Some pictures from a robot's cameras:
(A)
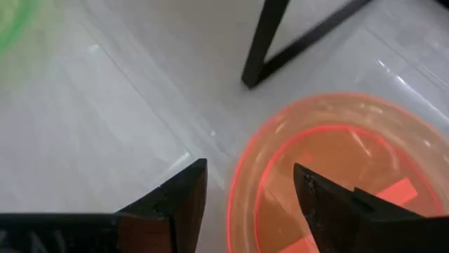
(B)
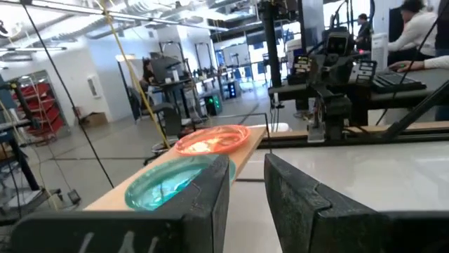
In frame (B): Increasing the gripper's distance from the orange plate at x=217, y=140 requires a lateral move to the right.
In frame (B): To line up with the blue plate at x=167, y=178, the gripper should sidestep left.
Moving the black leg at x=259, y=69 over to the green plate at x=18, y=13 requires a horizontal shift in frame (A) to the left.
